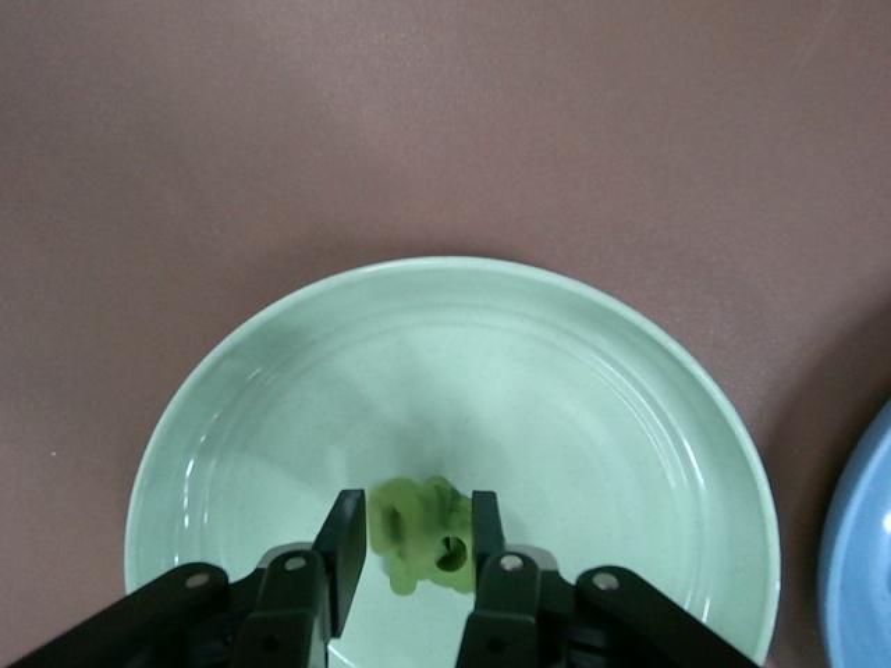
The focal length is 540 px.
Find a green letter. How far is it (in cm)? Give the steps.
Location: (425, 532)
Endpoints: (417, 482), (422, 581)
Span in the image = √((422 - 417)² + (581 - 482)²) = 99 px
Actual span ≈ 3.0 cm
Depth = focal length · actual span / span in the image = 540 · 3.0 / 99 = 16.4 cm
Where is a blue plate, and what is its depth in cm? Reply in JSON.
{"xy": [866, 544], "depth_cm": 17.4}
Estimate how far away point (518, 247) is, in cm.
17.4
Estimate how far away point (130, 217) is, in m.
0.176
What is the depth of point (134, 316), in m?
0.181
